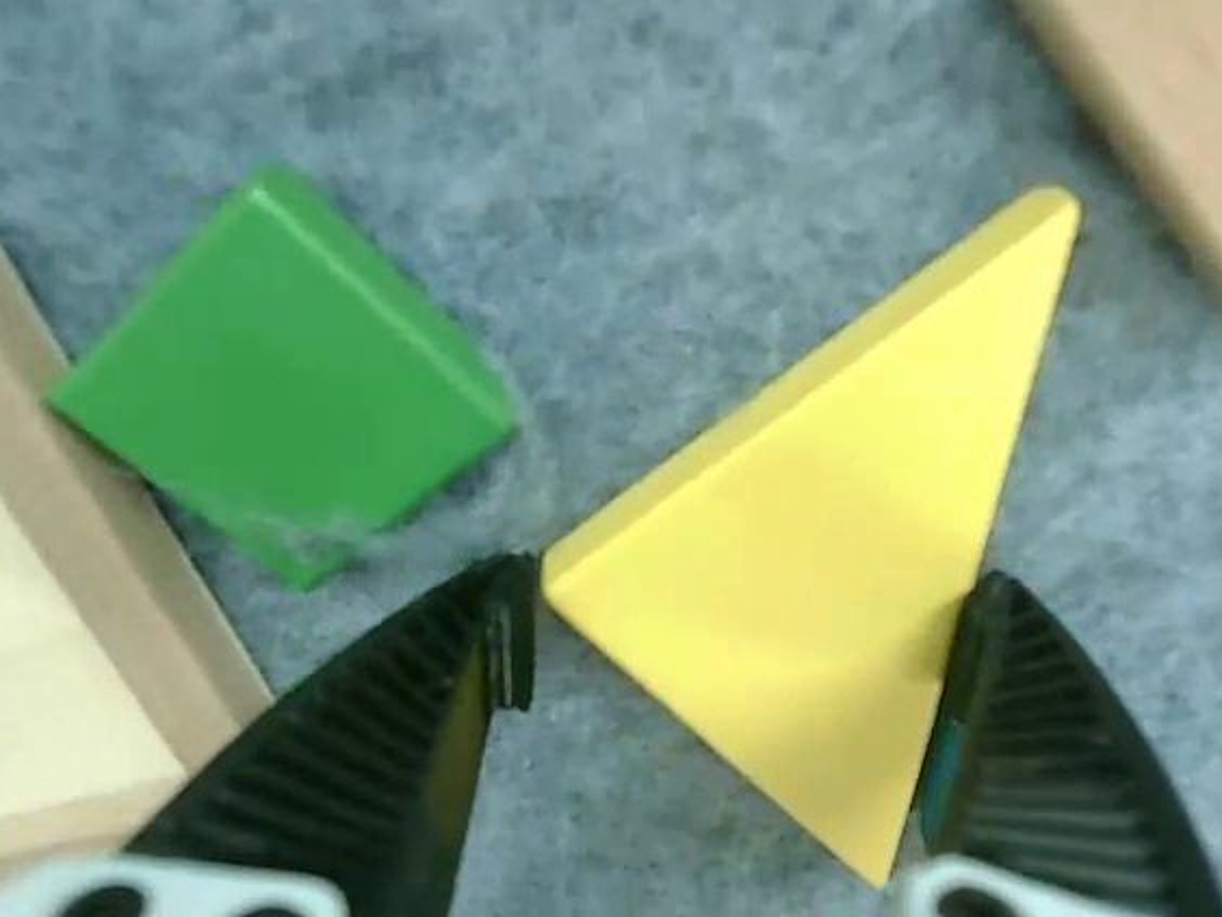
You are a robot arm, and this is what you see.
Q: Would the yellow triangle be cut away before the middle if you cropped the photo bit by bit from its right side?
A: Yes.
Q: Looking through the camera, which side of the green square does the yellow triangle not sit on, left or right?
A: Left.
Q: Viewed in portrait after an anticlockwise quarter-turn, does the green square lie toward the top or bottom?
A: Bottom.
